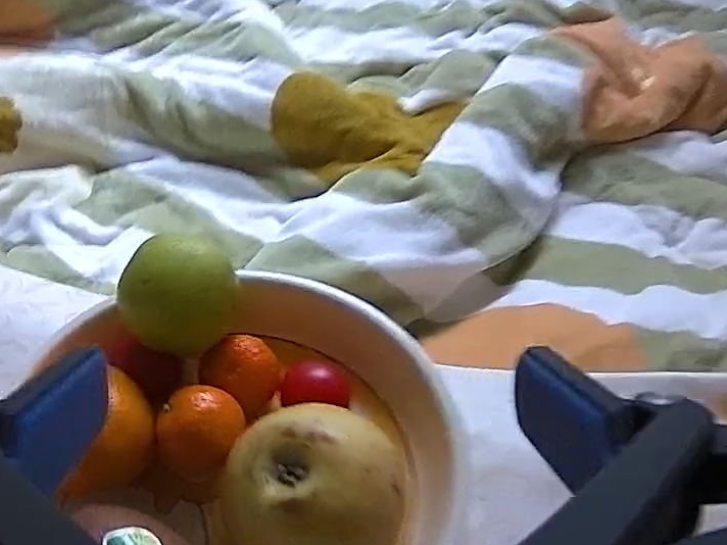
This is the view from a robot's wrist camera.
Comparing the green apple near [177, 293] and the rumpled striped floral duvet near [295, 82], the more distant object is the rumpled striped floral duvet.
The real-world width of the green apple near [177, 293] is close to 5.4 cm.
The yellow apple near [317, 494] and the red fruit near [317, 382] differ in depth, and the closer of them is the yellow apple.
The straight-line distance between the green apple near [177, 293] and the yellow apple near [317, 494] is 10.3 cm.
